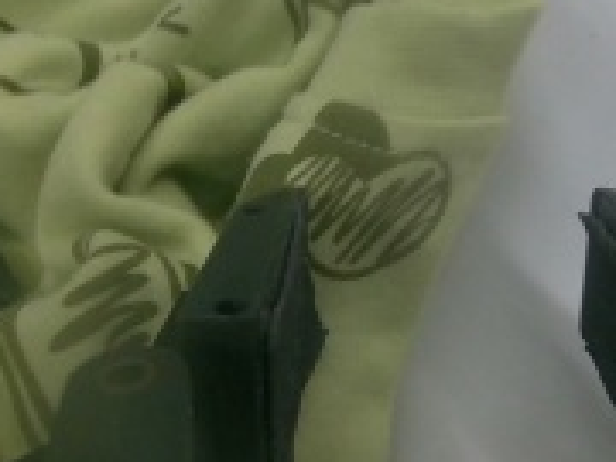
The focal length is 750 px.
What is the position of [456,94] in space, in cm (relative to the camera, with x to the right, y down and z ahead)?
(2.1, -1.9, 10.2)

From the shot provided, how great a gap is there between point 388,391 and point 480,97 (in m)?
0.04

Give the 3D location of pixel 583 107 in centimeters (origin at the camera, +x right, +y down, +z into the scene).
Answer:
(5.4, -2.4, 14.0)

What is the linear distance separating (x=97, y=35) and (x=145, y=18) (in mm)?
11

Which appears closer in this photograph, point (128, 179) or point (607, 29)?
point (128, 179)

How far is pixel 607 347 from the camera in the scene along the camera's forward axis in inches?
3.46

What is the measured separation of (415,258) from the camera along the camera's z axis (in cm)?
10.1

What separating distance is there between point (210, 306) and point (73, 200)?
4.0 cm

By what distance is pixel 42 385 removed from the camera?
9.5 centimetres

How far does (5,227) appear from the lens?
12.0 cm

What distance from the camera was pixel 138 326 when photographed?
0.315 ft

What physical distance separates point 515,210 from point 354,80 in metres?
0.05

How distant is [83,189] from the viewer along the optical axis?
0.10 m

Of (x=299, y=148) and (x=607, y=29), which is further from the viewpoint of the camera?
(x=607, y=29)

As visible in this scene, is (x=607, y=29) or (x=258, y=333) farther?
(x=607, y=29)

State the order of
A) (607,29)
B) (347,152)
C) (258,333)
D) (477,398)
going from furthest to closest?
(607,29) > (477,398) > (347,152) > (258,333)

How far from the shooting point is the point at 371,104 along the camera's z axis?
100mm

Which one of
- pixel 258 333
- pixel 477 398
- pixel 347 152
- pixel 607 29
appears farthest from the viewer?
pixel 607 29

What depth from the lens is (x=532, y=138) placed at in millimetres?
139

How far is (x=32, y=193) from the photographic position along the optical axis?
0.386 ft

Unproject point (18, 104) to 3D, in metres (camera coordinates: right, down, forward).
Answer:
(-0.044, -0.020, 0.118)
